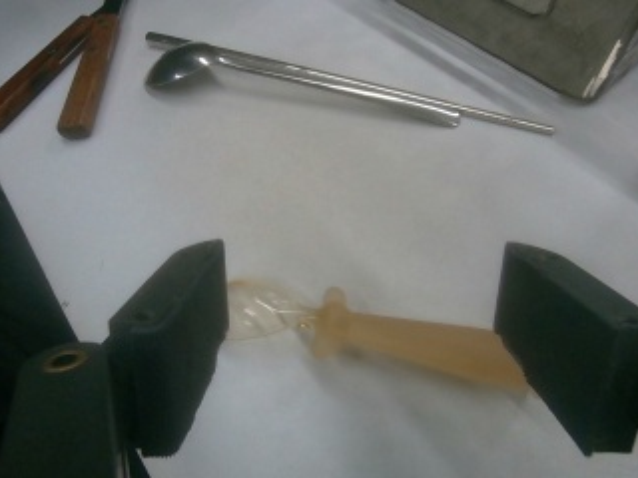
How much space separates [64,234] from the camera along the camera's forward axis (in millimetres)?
205

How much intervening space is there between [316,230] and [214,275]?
104mm

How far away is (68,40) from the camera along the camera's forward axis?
270mm

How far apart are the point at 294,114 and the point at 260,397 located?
14.2 centimetres

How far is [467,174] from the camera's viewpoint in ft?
0.648

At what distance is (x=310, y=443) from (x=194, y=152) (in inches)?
5.87

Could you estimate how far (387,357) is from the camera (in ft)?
0.529

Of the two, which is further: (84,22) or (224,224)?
(84,22)

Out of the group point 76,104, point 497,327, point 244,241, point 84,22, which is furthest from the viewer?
point 84,22

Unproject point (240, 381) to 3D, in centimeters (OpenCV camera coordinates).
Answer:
(-3.0, 5.4, 16.3)

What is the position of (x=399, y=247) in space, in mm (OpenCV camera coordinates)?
(34, 4, 183)

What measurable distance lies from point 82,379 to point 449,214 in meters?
0.159

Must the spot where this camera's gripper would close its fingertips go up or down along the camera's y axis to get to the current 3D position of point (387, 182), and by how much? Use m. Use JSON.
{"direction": "up", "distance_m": 0.033}

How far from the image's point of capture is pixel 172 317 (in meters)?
0.070

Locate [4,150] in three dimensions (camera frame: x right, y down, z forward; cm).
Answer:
(-17.3, -4.9, 23.8)

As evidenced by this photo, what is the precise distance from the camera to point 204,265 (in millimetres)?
87

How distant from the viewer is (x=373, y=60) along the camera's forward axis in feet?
0.795

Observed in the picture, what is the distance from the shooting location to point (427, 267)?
0.582ft

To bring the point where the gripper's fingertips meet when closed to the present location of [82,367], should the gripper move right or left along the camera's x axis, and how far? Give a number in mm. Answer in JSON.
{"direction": "left", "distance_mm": 44}

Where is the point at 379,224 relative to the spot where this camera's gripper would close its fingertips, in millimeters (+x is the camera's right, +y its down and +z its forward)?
(17, -13, 78)

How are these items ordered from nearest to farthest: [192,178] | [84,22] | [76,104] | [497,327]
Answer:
[497,327], [192,178], [76,104], [84,22]

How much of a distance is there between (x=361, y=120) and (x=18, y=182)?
7.10 inches

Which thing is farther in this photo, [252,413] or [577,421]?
[252,413]

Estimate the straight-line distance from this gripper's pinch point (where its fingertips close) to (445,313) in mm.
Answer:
71

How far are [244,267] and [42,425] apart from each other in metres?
0.134

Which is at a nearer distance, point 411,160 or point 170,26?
point 411,160

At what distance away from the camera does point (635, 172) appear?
0.619 feet
